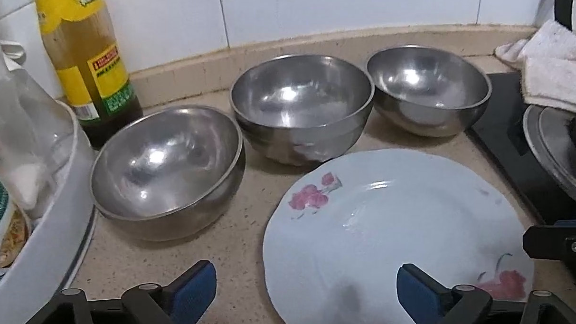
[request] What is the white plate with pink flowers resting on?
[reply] The plate is resting on the speckled beige countertop.
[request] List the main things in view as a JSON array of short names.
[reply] ["metal bowl", "metal bowl", "metal bowl", "white floral plate", "bottle with yellow and green label", "white container", "pale cloth", "round metal item", "countertop", "tiled wall", "gripper fingers"]
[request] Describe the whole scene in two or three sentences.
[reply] A kitchen counter with a white tiled wall behind it holds three shiny metal bowls and a white plate decorated with pink flowers. A bottle with a yellow and green label and a white container are on the left, while a black surface with a round metal item and a pale cloth are on the right. Parts of a gripper, with dark blue pads, show at the bottom edge.
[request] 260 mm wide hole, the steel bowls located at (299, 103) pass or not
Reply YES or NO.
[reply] YES.
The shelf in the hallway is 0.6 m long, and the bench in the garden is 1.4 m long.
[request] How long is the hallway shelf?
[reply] 0.6 m
